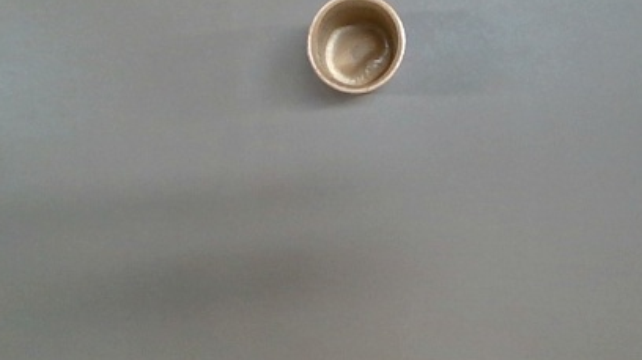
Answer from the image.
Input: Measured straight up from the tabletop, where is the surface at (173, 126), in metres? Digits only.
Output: 0.000
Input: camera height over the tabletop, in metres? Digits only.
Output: 0.637
